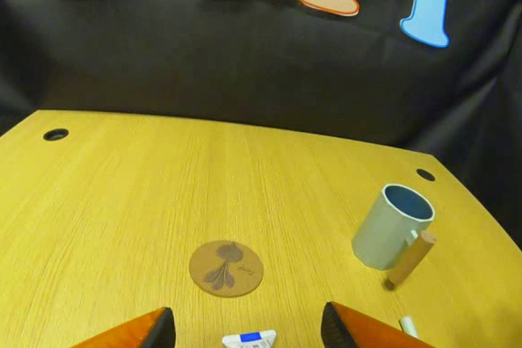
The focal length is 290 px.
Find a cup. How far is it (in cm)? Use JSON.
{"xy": [401, 213], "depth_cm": 28.2}
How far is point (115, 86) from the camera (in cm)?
53.6
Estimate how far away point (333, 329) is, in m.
0.125
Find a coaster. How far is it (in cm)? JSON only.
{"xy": [225, 265], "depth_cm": 30.9}
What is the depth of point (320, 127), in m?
0.669
